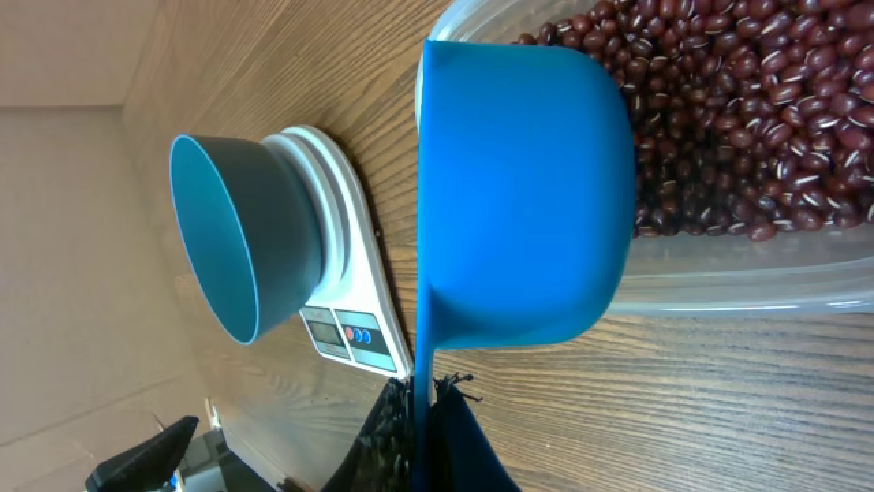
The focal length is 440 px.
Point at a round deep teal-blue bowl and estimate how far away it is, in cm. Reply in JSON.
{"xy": [247, 223], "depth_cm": 28.2}
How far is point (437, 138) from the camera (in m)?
0.090
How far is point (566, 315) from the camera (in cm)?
9.5
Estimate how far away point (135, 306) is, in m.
0.968
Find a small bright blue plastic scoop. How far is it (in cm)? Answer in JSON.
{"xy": [526, 151], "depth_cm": 9.1}
